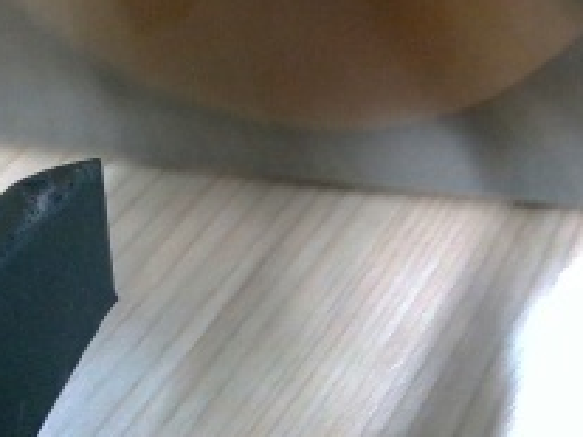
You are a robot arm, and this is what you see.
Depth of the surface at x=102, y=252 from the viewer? 9.8 centimeters, roughly.
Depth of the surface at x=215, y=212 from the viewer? 13.6 centimeters, roughly.
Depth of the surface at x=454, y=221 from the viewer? 13.4 centimeters, roughly.
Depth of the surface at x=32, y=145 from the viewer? 14.3 centimeters, roughly.
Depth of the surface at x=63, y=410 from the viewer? 12.2 centimeters, roughly.
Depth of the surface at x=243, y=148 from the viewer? 14.0 centimeters, roughly.
